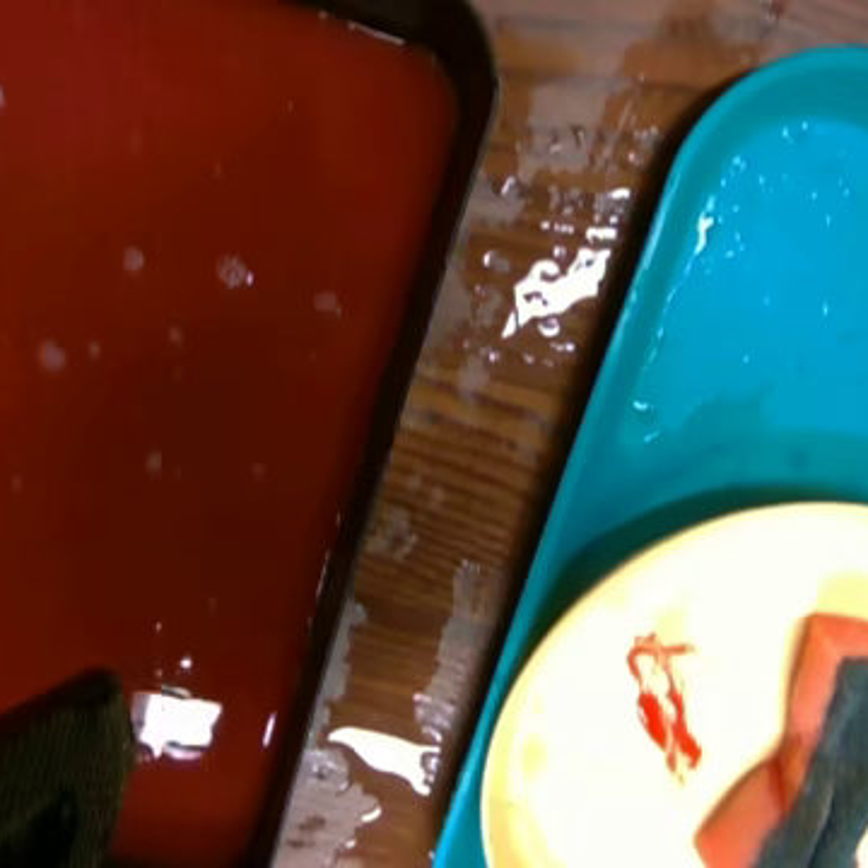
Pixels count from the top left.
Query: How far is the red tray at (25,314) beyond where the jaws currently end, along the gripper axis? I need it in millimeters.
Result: 130 mm.
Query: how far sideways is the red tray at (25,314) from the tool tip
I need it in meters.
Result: Probably 0.130 m left.
